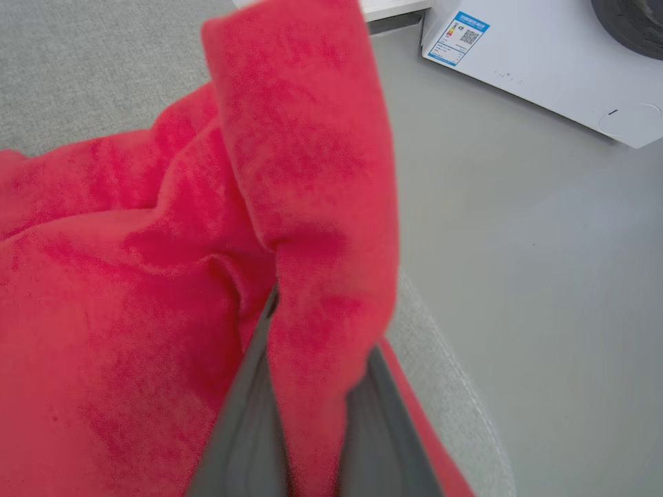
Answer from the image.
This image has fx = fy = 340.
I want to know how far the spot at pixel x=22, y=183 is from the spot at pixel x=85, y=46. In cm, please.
My estimate is 10.5 centimetres.

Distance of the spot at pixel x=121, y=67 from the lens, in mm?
I'd estimate 173 millimetres.

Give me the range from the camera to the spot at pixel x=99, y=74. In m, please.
The spot at pixel x=99, y=74 sits about 0.167 metres away.

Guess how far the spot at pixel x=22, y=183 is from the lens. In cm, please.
Somewhere near 11.5 centimetres.

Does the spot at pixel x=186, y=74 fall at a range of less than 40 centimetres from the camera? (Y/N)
Y.

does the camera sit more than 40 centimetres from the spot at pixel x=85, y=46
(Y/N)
N.

